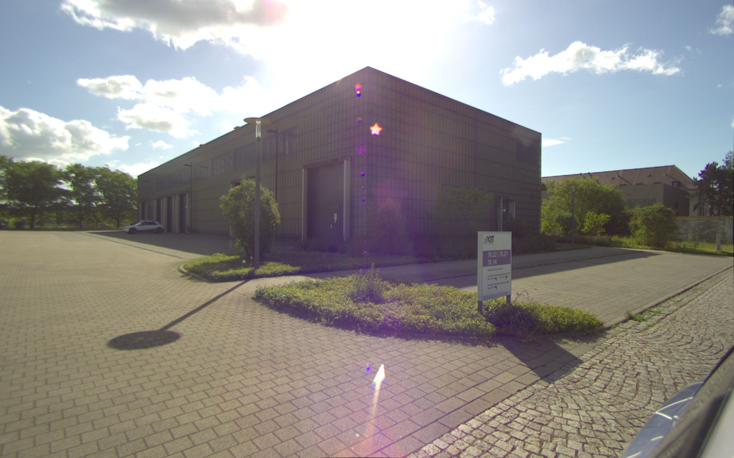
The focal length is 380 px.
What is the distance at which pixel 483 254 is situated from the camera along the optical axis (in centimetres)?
566

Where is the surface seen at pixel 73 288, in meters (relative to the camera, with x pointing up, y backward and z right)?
(-1.26, -7.84, -5.95)

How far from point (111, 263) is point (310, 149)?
16.1 meters

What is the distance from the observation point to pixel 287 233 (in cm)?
2906

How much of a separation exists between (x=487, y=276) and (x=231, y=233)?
34.2ft

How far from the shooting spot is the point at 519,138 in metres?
33.9

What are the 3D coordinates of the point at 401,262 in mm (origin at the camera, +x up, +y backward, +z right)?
(-1295, -13532, 1393)

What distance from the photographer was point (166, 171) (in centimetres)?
5617

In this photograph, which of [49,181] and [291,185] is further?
[49,181]

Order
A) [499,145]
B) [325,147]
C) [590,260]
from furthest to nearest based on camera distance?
[499,145] > [325,147] > [590,260]

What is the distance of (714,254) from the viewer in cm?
2164

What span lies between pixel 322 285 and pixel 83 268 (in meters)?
8.04

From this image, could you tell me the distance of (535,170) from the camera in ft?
118

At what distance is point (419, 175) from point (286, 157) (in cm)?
1064

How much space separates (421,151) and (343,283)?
1872 cm

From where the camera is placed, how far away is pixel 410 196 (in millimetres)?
24511

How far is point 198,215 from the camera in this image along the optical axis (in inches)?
1757

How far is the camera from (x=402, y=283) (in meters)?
7.66

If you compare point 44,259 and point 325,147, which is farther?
point 325,147

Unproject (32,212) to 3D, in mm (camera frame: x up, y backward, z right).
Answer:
(2284, -71082, -61735)

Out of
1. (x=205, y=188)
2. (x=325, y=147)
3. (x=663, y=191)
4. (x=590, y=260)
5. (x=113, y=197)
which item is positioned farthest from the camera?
(x=113, y=197)

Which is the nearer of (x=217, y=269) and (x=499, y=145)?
(x=217, y=269)

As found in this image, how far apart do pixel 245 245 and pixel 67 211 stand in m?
78.2
